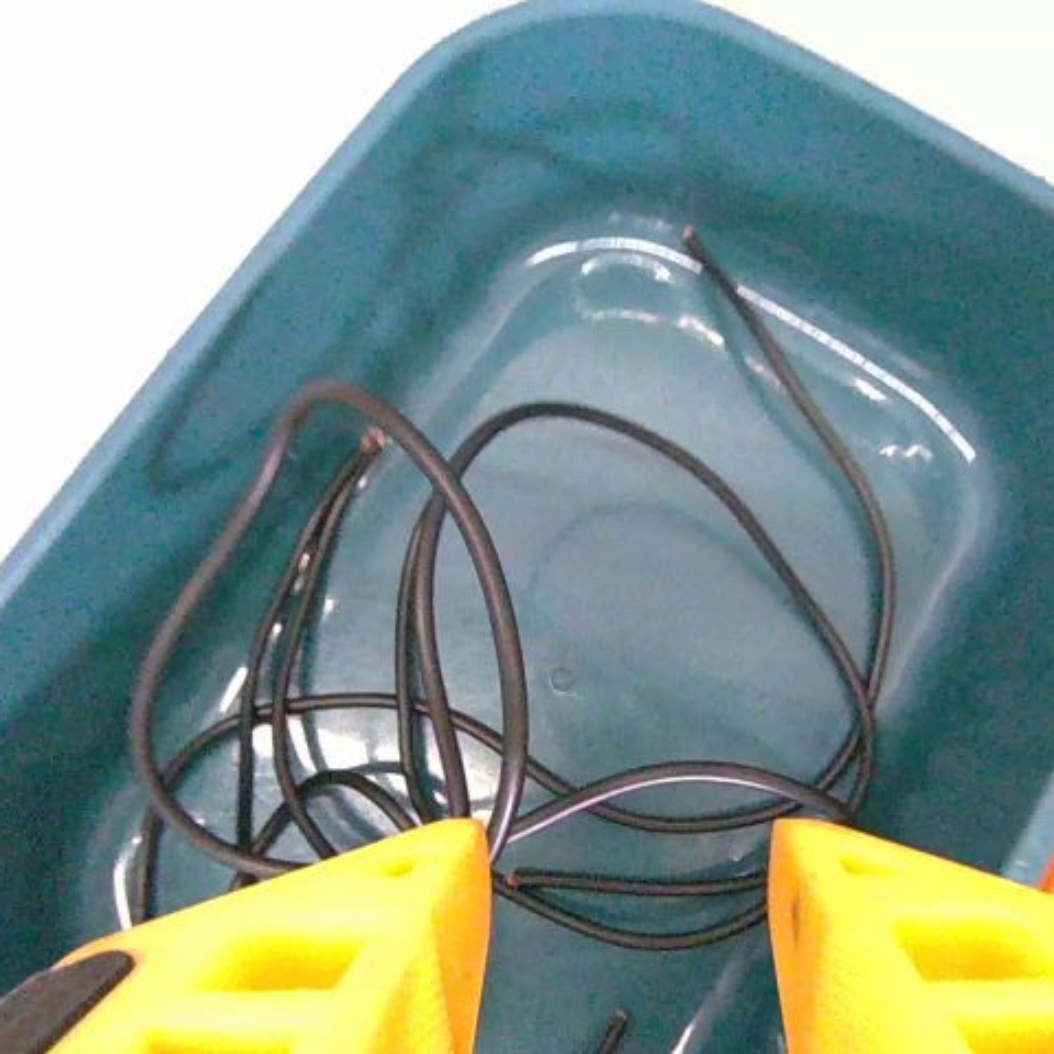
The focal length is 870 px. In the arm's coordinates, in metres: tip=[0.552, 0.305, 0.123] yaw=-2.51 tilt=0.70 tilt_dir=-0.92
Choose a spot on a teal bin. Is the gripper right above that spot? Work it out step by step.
Teal bin: at (978, 286)
Where the gripper would land: (631, 810)
Offset right in the image ≈ 0.072 m
Offset up in the image ≈ 0.105 m
Image right, in the arm's axes = (cos(yaw), sin(yaw)) = (cos(-2.51), sin(-2.51)) = (-0.807, -0.590)
Image up, in the arm's axes = (-sin(yaw), cos(yaw)) = (0.590, -0.807)
Move = offset right · image right + offset up · image up = 0.072 · (-0.807, -0.590) + 0.105 · (0.590, -0.807) = (0.004, -0.127) m
Goal = tip + move = (0.552, 0.305) + (0.004, -0.127) = (0.556, 0.178) m
Distance to move = √(0.004² + (-0.127)²) = 0.127 m
Lined up (within 0.02 m)? 0.127 ≥ 0.02, so no
